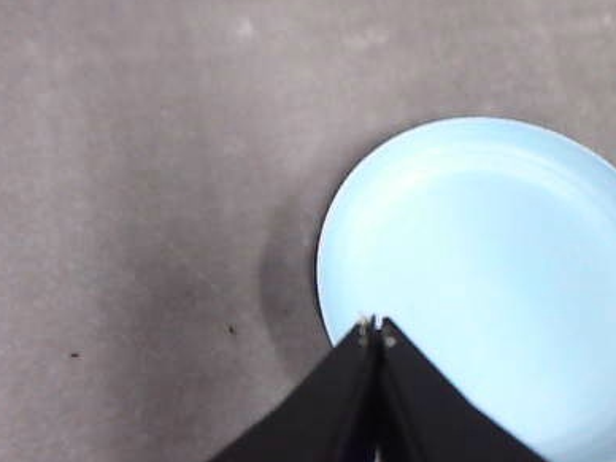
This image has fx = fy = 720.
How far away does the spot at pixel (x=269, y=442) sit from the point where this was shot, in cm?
The distance from the camera to the spot at pixel (x=269, y=442) is 8.9cm.
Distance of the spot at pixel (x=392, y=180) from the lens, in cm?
The estimated depth of the spot at pixel (x=392, y=180) from the camera is 40.6cm.
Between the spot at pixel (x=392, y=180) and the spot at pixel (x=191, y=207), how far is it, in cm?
Measured point to point, the spot at pixel (x=191, y=207) and the spot at pixel (x=392, y=180) are 11.3cm apart.
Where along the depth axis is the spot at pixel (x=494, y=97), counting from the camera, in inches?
Along the camera's viewing axis, the spot at pixel (x=494, y=97) is 17.8in out.
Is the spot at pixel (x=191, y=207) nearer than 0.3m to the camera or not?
no
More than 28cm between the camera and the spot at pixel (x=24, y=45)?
yes
